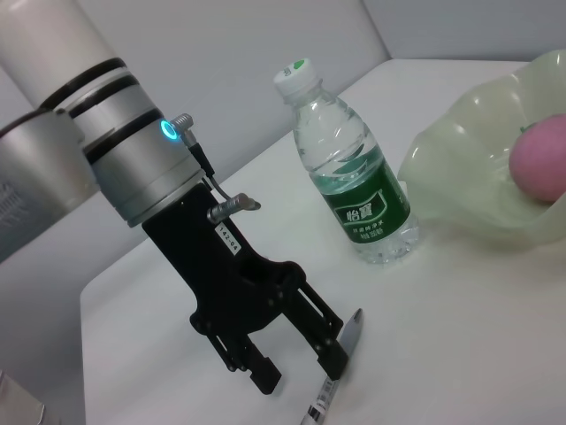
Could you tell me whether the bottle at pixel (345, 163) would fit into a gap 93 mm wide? yes
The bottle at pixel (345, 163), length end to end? Roughly 179 mm at its longest.
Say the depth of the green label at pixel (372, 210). Its depth is about 418 mm.
